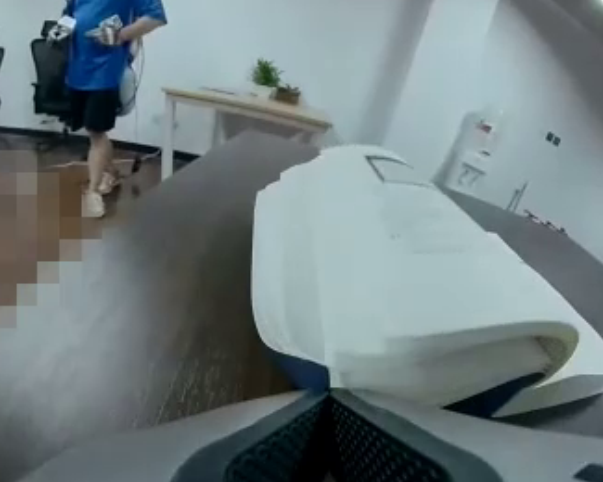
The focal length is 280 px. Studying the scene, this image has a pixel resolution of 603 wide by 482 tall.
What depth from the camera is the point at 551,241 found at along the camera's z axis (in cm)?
62.0

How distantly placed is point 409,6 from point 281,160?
2414 millimetres

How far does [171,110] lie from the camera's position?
4.857 feet

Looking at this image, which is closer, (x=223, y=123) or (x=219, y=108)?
(x=219, y=108)

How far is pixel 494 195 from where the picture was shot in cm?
261.5

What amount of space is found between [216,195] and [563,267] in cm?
68.6

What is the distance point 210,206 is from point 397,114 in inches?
88.36

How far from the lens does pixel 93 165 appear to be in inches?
66.71

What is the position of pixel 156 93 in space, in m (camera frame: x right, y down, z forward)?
(-1.350, -1.363, 2.308)

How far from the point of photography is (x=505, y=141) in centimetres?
232.7

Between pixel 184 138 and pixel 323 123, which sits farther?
pixel 184 138

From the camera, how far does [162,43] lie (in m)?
2.081

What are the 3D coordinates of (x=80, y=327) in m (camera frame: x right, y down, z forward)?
(-0.144, 0.054, 0.153)

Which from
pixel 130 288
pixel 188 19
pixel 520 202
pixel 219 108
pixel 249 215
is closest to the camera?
pixel 130 288

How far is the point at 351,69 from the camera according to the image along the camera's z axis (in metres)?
2.164

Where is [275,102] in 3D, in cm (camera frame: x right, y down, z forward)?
(-20.1, -102.0, 195.7)

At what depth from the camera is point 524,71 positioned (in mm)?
1961

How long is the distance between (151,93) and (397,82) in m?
2.234

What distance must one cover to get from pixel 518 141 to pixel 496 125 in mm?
624

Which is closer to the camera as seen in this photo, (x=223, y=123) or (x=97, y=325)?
(x=97, y=325)

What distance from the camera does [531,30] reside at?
174.9cm

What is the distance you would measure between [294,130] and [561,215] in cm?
333.9

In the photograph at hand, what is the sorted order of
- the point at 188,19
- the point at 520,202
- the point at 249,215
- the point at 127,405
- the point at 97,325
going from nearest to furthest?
the point at 127,405, the point at 97,325, the point at 249,215, the point at 188,19, the point at 520,202
